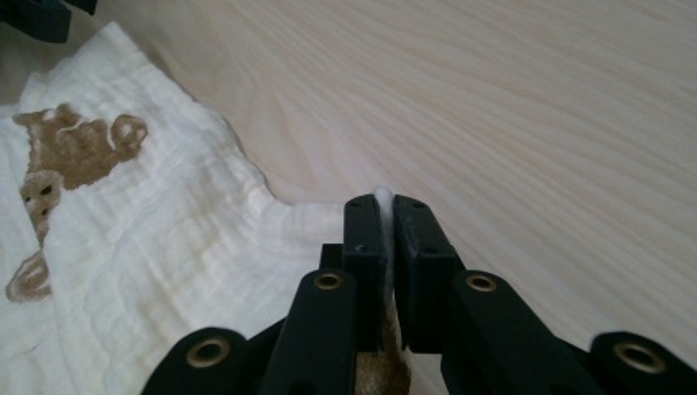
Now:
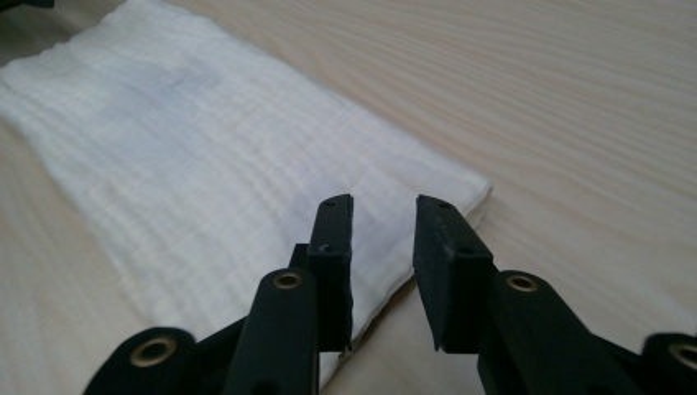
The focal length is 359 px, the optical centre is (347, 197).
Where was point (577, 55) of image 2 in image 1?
[682, 193]
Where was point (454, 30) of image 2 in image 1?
[511, 128]
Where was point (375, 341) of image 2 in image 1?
out of view
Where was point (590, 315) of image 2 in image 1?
out of view
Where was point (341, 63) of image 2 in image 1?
[356, 163]
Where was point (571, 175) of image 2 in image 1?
out of view
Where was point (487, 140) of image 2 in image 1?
hidden
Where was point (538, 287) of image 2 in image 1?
on the gripper
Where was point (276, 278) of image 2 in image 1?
on the gripper
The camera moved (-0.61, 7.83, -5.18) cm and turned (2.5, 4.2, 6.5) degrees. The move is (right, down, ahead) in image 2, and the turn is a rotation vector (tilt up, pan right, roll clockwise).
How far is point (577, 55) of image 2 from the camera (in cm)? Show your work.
Same point in image 1: (682, 193)
Lens distortion: small
Without the rotation = (682, 193) rotated by (-2.5, -4.2, -6.5) degrees = (634, 174)
Disparity in y = 174 - 55 = 119 px
Pixels from centre = 174 - 197 = -23 px
Depth = (focal length · move down - pixels from centre · move ahead) / disparity = (359 · 7.83 - (-23) · (-5.18)) / 119 = (2810.97 - 119.14) / 119 = 2691.83 / 119 = 22.6 cm
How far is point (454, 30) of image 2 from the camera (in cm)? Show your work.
Same point in image 1: (511, 128)
Lens distortion: small
Without the rotation = (511, 128) rotated by (-2.5, -4.2, -6.5) degrees = (471, 130)
Disparity in y = 130 - 30 = 100 px
Pixels from centre = 130 - 197 = -67 px
Depth = (focal length · move down - pixels from centre · move ahead) / disparity = (359 · 7.83 - (-67) · (-5.18)) / 100 = (2810.97 - 347.06) / 100 = 2463.91 / 100 = 24.6 cm
